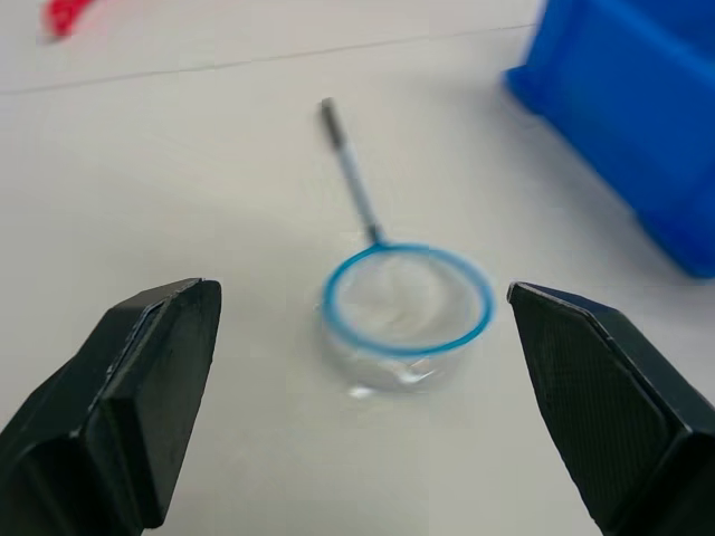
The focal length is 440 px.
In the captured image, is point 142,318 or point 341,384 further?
point 341,384

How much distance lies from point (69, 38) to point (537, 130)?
1.168ft

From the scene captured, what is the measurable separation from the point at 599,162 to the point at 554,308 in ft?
0.70

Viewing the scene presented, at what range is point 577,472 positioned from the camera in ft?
0.24

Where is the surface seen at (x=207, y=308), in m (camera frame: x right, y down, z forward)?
(-0.031, 0.009, 0.093)

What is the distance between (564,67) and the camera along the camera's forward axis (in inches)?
10.08

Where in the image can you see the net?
(407, 313)

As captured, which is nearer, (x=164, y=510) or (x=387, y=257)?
(x=164, y=510)

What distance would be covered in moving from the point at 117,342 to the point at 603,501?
3.09 inches

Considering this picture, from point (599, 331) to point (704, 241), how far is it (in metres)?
0.19

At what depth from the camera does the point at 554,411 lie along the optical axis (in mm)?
82

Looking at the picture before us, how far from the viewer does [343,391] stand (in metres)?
0.17

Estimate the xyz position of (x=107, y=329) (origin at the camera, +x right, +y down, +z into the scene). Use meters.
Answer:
(-0.037, 0.010, 0.066)

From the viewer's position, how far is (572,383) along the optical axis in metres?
0.08

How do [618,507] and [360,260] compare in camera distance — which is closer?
[618,507]

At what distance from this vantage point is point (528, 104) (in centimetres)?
29.3

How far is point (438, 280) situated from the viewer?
0.685 feet

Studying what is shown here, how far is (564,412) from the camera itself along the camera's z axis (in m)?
0.08
